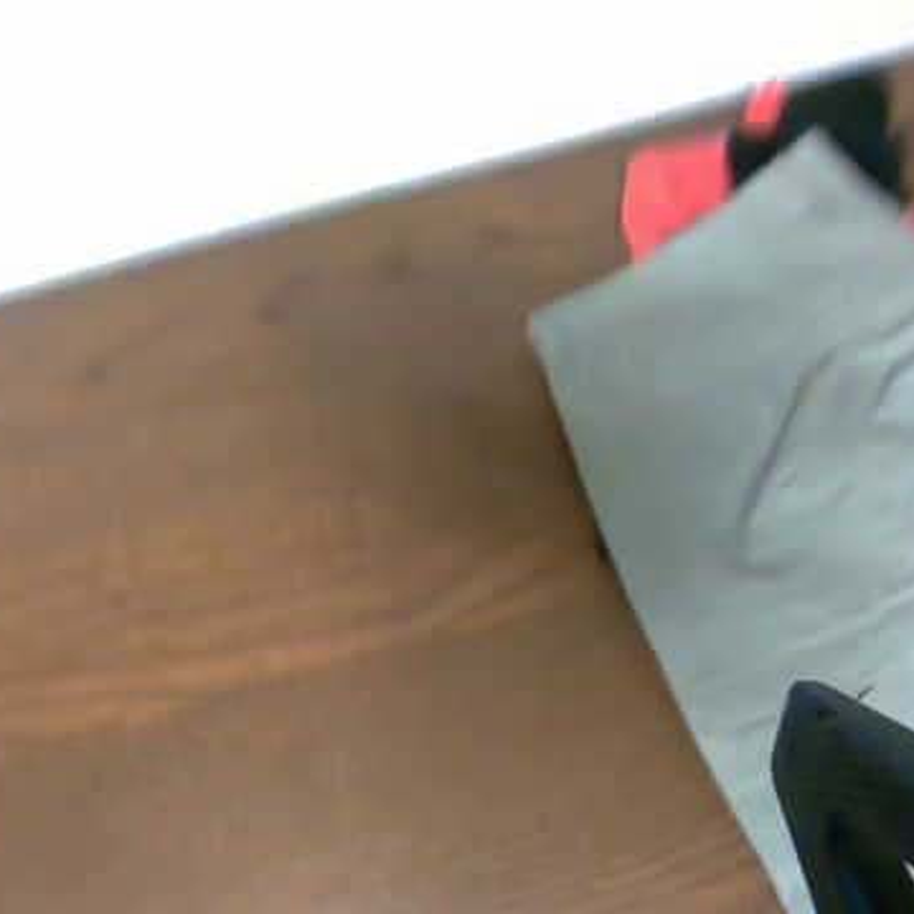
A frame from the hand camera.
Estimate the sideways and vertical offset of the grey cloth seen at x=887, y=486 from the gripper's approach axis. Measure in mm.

right 260 millimeters and down 113 millimeters

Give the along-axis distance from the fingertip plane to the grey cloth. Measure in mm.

296 millimeters

